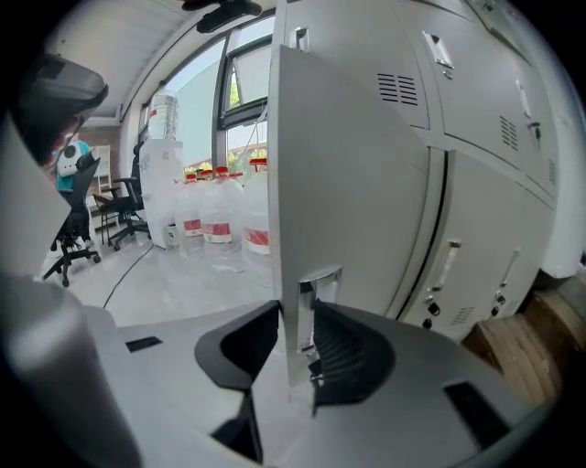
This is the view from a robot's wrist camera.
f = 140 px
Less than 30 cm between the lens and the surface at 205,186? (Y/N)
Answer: N.
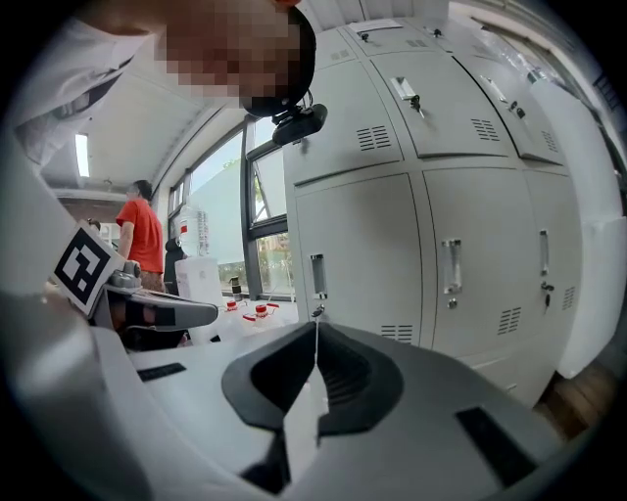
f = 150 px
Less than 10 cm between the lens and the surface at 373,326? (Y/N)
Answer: N.
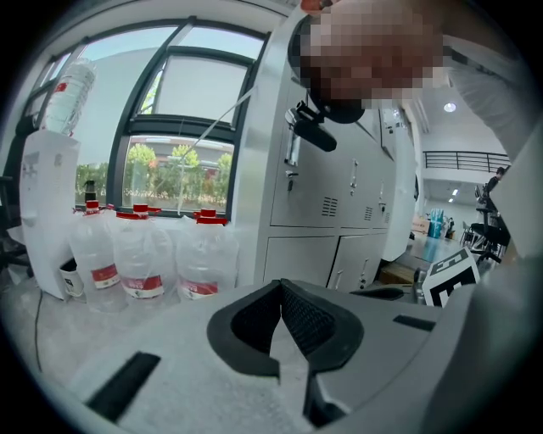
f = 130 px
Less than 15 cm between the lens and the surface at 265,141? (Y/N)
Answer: N.
